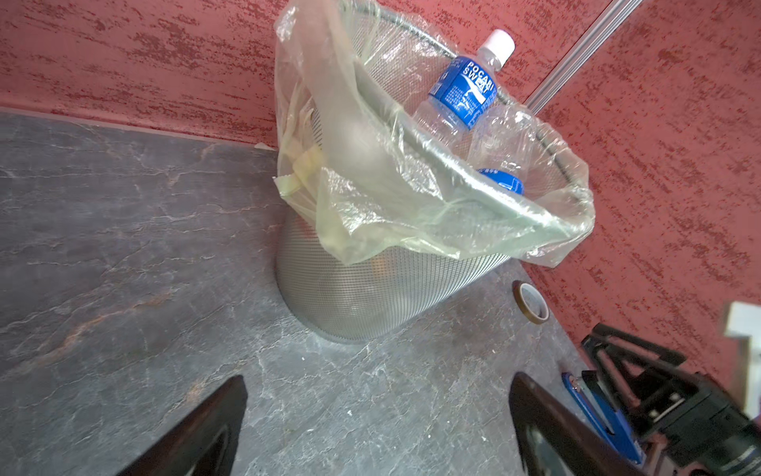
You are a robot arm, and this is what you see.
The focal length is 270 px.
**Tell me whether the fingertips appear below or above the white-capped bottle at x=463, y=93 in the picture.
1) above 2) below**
2) below

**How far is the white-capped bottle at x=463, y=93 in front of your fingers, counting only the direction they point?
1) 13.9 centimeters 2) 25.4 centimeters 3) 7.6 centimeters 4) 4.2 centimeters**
2) 25.4 centimeters

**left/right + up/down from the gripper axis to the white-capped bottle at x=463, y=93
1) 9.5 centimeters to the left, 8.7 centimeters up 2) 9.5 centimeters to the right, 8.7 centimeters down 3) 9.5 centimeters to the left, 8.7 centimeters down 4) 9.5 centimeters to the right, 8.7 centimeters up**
4) 9.5 centimeters to the right, 8.7 centimeters up

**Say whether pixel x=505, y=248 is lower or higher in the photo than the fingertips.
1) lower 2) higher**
2) higher

